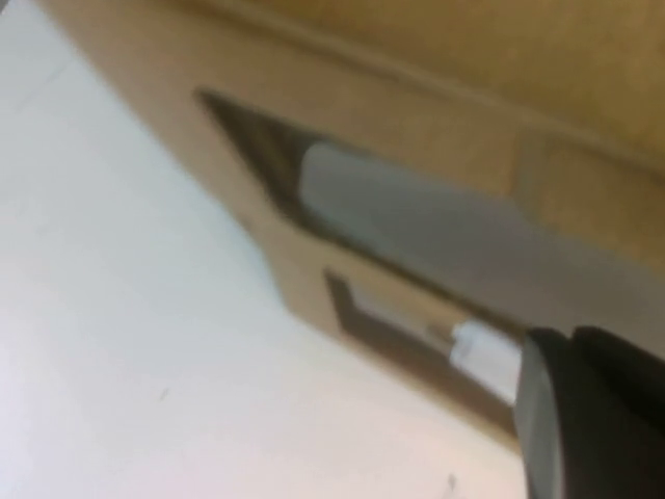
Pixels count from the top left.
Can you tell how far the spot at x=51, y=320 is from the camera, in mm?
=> About 460 millimeters.
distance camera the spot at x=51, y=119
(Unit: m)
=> About 0.551 meters.
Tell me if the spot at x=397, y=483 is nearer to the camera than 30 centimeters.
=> No.
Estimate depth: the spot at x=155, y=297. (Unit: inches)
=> About 17.6 inches.
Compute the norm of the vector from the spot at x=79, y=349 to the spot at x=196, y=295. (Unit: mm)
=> About 91 millimeters.
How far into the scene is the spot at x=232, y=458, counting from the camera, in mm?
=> About 386 millimeters.
